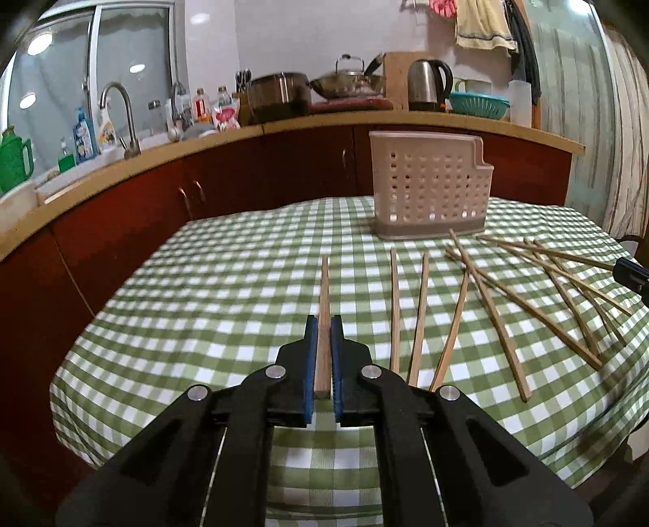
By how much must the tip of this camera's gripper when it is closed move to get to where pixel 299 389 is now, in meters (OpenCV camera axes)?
(-0.007, 0.004, -0.061)

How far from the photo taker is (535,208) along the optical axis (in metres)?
0.412

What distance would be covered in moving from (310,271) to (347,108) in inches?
29.33

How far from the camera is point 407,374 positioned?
0.546ft

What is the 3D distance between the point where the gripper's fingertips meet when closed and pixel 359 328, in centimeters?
9.1

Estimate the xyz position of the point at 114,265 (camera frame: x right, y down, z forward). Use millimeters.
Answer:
(-496, 8, 436)

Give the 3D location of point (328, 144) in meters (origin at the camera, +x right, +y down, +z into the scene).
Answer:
(0.012, -0.398, 0.777)

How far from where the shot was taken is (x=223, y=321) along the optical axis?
0.231 meters

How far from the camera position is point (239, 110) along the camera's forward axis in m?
1.016

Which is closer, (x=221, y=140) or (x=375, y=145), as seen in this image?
(x=375, y=145)

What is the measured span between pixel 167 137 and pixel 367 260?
120.4 cm

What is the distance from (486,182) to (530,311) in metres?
0.206

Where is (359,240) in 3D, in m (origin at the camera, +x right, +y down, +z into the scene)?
(0.050, -0.031, 0.353)

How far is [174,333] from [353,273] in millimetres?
210

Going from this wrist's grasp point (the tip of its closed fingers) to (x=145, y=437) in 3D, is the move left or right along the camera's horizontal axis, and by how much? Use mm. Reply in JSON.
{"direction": "left", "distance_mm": 45}

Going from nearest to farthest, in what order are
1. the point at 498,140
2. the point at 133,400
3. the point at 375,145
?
the point at 133,400, the point at 375,145, the point at 498,140

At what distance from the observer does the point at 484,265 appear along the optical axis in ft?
0.885

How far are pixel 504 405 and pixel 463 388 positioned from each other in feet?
0.125

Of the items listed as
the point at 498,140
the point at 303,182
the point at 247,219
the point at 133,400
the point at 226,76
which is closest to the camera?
the point at 133,400

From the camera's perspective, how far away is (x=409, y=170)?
291 millimetres

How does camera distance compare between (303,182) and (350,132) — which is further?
(303,182)

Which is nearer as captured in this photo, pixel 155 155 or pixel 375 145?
pixel 375 145

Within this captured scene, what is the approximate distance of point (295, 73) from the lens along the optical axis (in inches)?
33.73

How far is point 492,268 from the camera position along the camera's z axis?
26.3 centimetres

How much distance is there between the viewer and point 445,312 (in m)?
0.215

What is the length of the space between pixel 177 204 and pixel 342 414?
0.690 metres

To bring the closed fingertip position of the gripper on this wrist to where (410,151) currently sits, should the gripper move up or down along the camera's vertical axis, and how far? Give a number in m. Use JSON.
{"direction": "up", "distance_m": 0.173}
